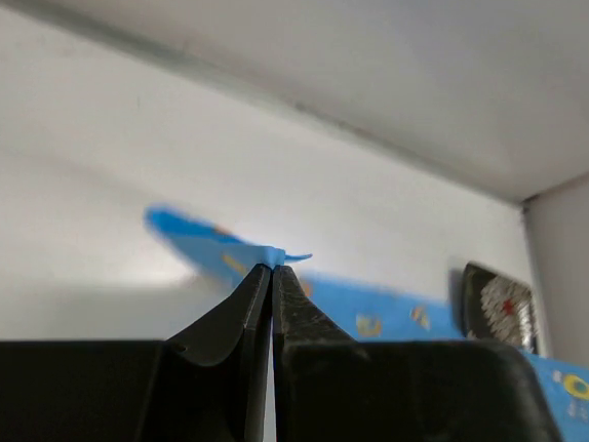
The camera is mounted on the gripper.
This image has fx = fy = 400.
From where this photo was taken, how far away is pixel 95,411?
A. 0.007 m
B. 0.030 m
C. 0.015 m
B.
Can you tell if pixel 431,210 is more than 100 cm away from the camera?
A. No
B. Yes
A.
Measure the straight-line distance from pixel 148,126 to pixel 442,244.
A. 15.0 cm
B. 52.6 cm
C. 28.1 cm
B.
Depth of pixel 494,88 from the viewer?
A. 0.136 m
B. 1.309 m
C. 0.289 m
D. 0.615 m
D.
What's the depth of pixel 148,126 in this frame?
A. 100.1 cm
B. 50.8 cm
B.
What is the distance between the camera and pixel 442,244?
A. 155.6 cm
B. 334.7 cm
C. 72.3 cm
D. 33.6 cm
C.
